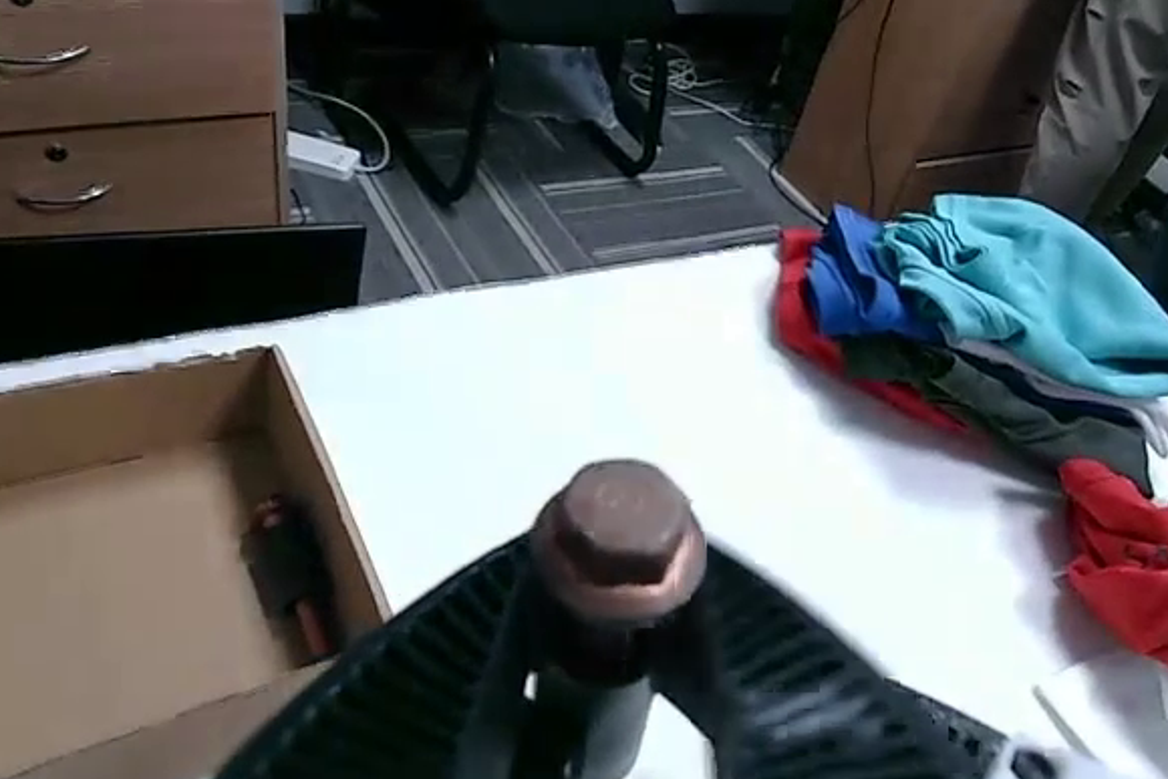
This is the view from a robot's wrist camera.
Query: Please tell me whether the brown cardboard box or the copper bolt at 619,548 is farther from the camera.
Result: The brown cardboard box.
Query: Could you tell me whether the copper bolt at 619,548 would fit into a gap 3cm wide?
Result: Yes.
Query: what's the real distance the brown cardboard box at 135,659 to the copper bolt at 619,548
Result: 27.0cm.
